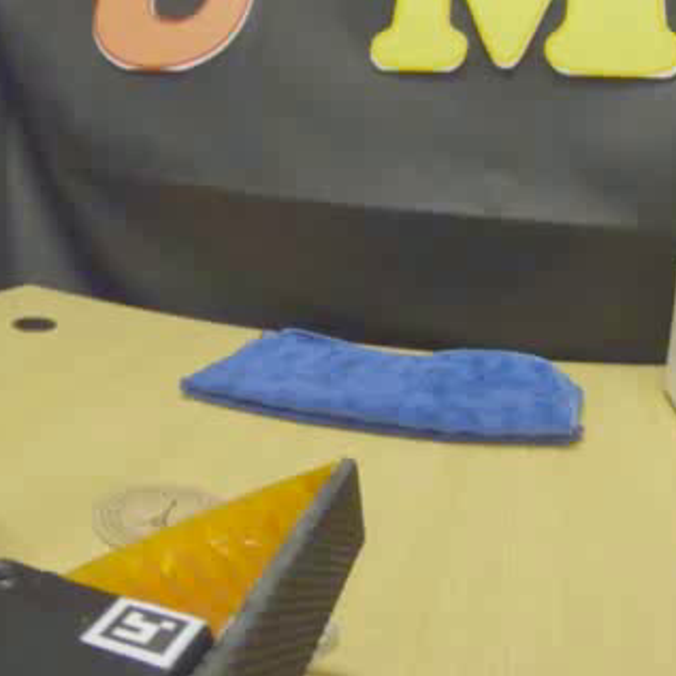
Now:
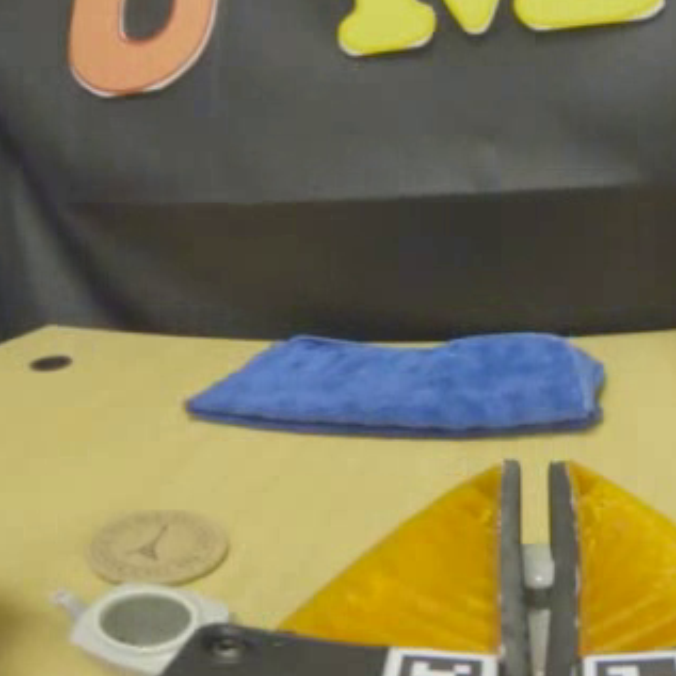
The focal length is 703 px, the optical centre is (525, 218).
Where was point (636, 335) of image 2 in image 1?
[609, 366]
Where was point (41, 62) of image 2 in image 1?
[63, 24]
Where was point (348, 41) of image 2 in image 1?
[379, 55]
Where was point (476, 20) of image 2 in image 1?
[506, 55]
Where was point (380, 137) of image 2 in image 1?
[395, 151]
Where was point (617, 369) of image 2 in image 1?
[592, 395]
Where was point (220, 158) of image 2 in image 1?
[233, 149]
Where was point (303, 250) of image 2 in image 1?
[301, 248]
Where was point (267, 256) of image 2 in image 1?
[263, 250]
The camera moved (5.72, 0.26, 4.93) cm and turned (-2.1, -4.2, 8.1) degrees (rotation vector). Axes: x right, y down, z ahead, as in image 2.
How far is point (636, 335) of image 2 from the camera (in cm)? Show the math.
Match in image 1: (609, 366)
Lens distortion: too large to triangulate
Depth by eye ≈ 76.8 cm
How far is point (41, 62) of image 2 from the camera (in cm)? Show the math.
Match in image 1: (63, 24)
Lens distortion: too large to triangulate
Depth by eye ≈ 92.1 cm
